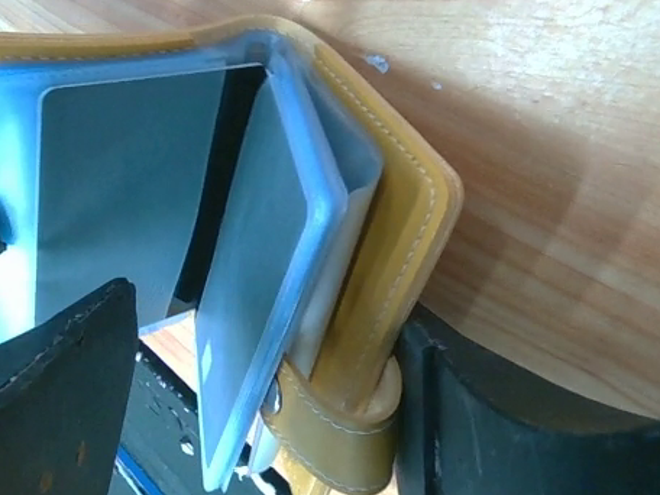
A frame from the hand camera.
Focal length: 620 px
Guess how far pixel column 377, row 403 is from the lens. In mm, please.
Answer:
117 millimetres
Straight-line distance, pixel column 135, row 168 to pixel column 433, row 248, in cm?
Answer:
6.5 centimetres
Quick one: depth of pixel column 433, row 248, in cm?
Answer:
10.6 centimetres
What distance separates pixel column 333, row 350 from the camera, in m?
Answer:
0.122 metres
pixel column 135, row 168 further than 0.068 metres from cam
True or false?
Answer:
true
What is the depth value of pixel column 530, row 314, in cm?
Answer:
13.2 centimetres
